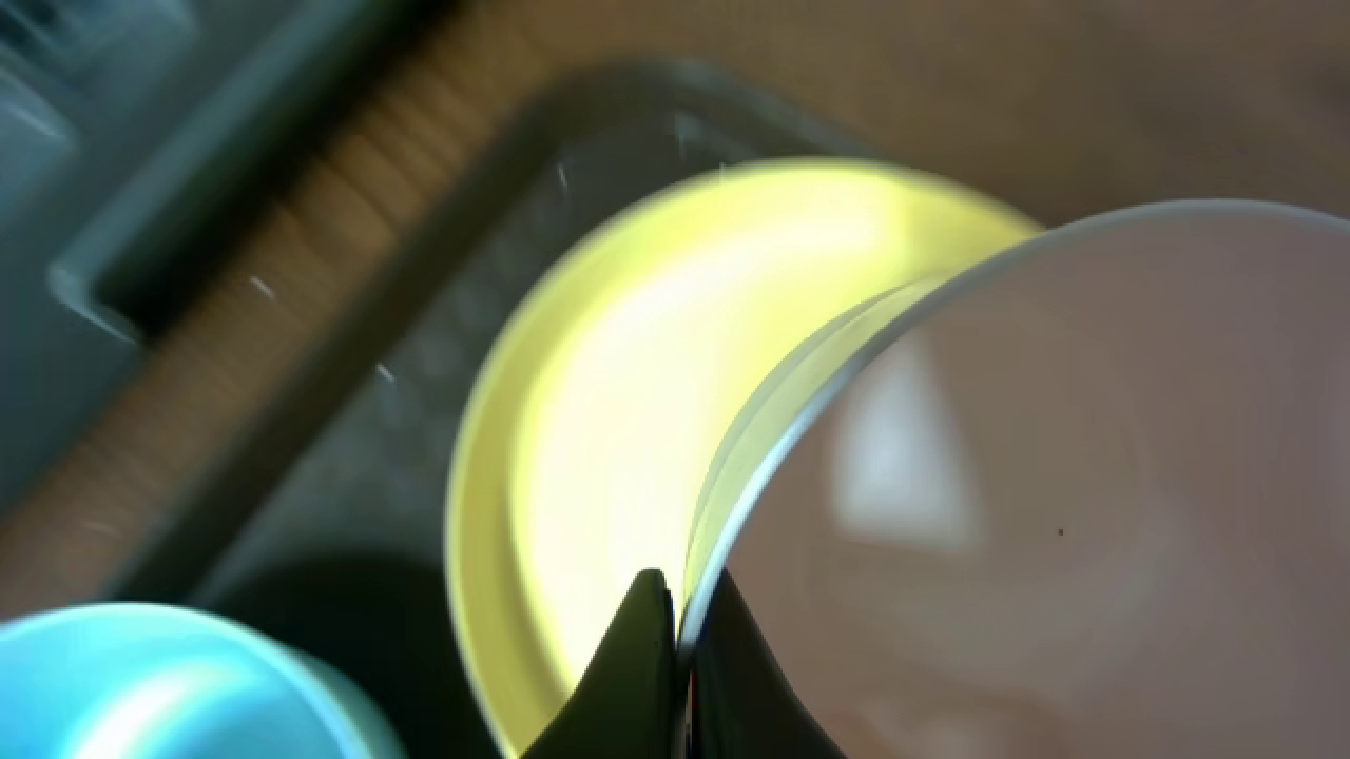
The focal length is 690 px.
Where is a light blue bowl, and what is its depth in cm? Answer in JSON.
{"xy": [138, 682], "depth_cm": 15.4}
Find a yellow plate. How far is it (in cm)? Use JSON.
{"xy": [686, 296], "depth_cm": 19.3}
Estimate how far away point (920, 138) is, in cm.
22.1
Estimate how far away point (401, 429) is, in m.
0.190
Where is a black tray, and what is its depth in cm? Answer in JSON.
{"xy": [298, 545], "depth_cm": 18.0}
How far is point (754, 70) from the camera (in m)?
0.229
